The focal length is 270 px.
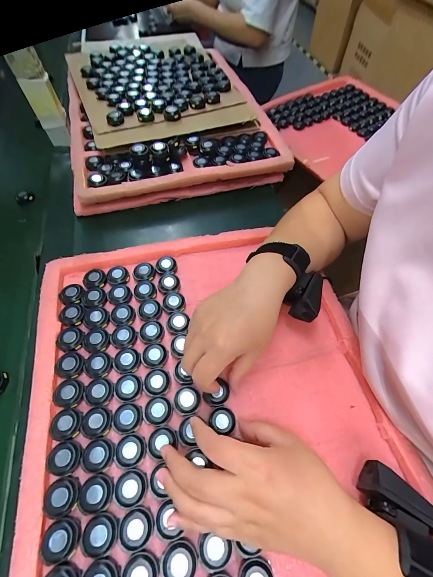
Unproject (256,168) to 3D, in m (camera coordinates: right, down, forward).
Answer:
(0.070, -0.210, 0.471)

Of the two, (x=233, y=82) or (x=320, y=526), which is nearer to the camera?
(x=320, y=526)

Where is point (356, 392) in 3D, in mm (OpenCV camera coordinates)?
(162, 120, 311)

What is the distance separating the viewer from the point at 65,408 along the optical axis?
0.929 ft

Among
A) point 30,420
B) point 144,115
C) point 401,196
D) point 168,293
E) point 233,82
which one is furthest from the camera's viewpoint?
point 233,82

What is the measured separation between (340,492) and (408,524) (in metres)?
0.067

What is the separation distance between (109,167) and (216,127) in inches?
7.94

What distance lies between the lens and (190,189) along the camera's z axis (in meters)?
0.469

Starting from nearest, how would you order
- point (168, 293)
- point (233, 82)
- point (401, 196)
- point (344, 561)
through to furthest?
point (344, 561), point (401, 196), point (168, 293), point (233, 82)

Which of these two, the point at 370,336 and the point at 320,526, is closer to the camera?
the point at 320,526

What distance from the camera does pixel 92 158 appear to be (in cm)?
47.0

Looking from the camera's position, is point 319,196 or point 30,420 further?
point 319,196

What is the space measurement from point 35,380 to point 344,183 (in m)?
0.423

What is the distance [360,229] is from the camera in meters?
0.368

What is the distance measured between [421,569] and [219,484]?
146 mm

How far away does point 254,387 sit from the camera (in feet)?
1.018

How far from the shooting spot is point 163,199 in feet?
1.543

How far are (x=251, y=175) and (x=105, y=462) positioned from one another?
46.3cm

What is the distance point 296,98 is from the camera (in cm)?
81.0

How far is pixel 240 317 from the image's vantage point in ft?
0.844

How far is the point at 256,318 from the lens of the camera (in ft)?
0.865

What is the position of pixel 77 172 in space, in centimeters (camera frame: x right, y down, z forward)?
(-23.3, -19.6, 45.2)

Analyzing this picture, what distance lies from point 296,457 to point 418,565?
96mm
